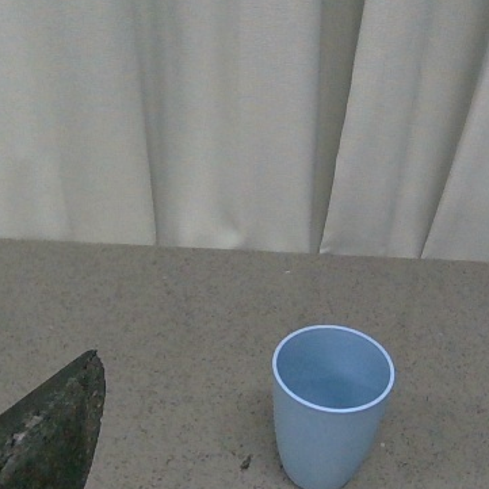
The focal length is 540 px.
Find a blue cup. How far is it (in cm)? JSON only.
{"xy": [332, 371], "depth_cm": 39.9}
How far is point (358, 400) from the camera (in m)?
0.40
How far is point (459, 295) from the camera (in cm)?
60.9
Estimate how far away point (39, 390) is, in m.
0.09
